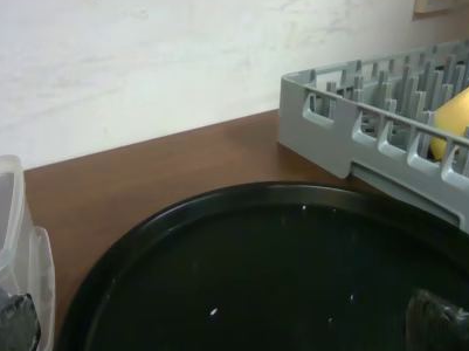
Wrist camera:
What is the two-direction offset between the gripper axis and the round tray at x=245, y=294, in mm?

18 to the right, 161 down

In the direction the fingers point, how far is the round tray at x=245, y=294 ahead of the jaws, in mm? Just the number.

179

